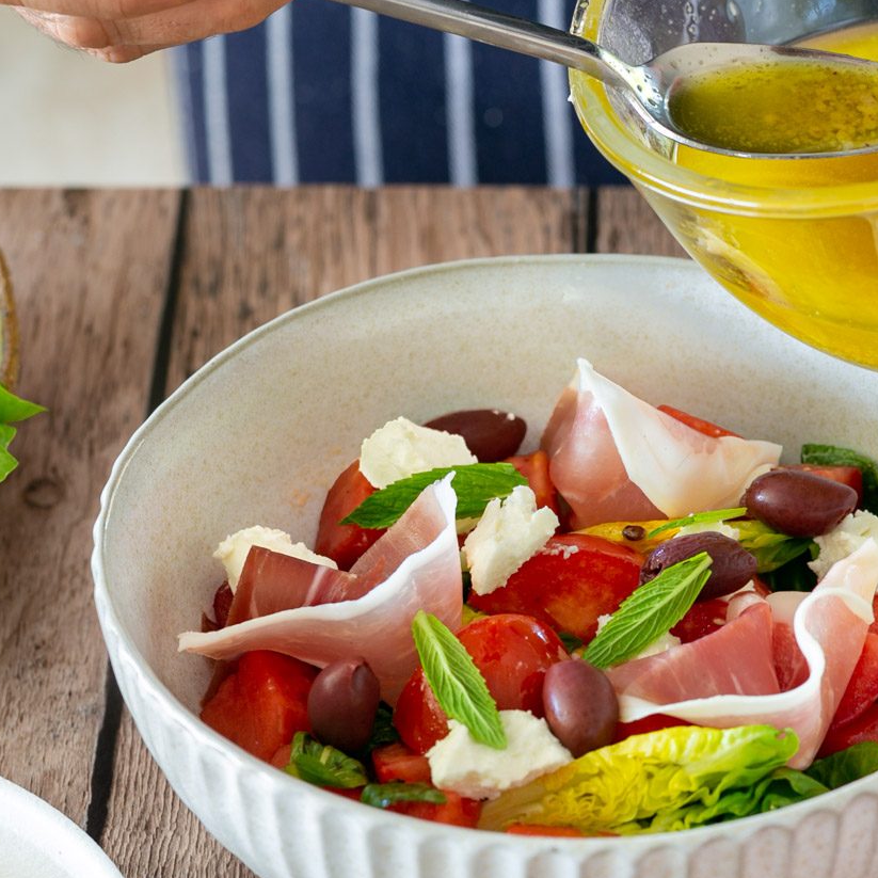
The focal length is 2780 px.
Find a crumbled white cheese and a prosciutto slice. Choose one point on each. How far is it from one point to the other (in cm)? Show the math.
Crumbled white cheese: pixel (492, 764), depth ≈ 57.5 cm
Prosciutto slice: pixel (351, 597), depth ≈ 63.0 cm
Gap across the image ≈ 4.5 cm
Depth gap = 63.0 - 57.5 = 5.5 cm
Distance = √(gap across the image² + depth gap²) = √(4.5² + 5.5²) = 7.1 cm
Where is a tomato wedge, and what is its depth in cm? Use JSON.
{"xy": [335, 524], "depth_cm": 67.8}
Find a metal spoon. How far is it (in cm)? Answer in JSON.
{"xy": [556, 44], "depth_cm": 61.3}
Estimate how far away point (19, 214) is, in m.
0.86
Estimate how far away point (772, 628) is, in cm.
61.8
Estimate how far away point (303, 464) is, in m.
0.70
